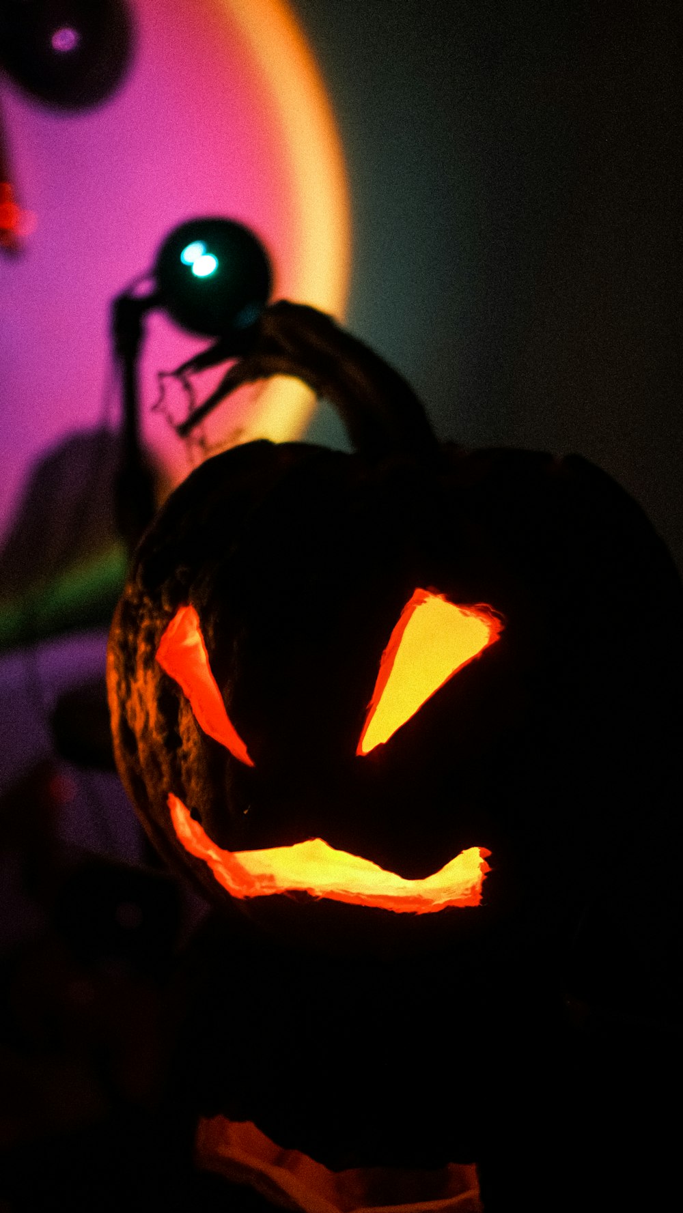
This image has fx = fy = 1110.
The spot at 666,1027 and the pumpkin stem located at 332,380 are 29.0 centimetres apart.
The scene depth at the glowing triangular eye located at 423,659 is 40.7 centimetres.
The pumpkin stem appears at a camera distance of 46.6 centimetres.
The distance between the camera and the spot at 26,442 comes out to 64.8 centimetres.
Measured from the camera, the closer of the spot at 666,1027 and the spot at 252,143 is the spot at 666,1027.
The camera is separated from the spot at 489,16 by 56.3 centimetres.
Measured point to point, the glowing triangular eye located at 423,659 and the spot at 489,16 are 35.9 centimetres apart.
The direct distance between the spot at 26,442 and the spot at 252,143 works out to 21.3 centimetres.
